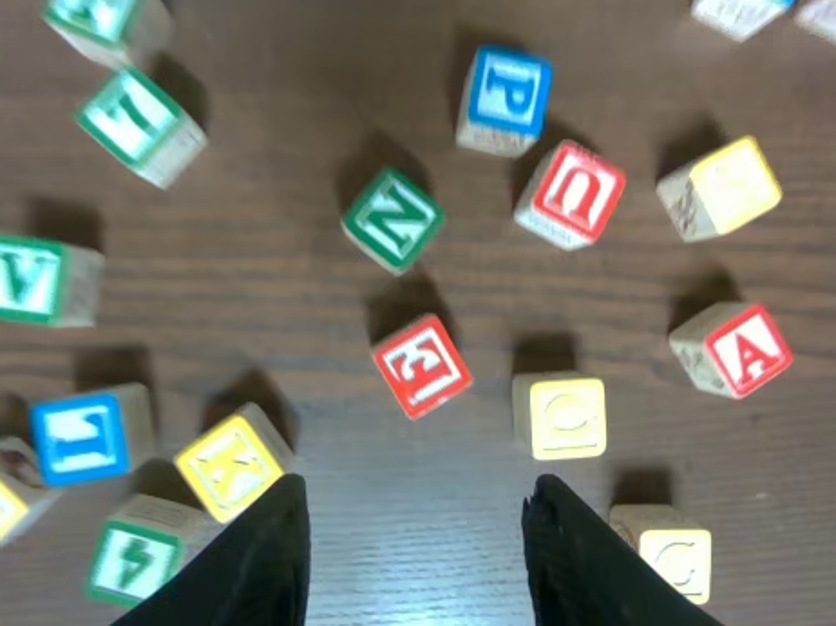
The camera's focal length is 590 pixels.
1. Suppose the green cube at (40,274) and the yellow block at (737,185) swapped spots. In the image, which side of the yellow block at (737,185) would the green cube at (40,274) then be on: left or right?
Right.
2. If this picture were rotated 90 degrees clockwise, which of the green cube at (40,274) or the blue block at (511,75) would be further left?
The green cube.
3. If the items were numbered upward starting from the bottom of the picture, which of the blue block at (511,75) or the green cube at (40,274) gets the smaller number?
The green cube.
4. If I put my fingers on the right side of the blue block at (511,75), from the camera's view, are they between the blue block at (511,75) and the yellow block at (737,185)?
Yes.
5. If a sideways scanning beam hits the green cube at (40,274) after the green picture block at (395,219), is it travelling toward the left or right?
Left.
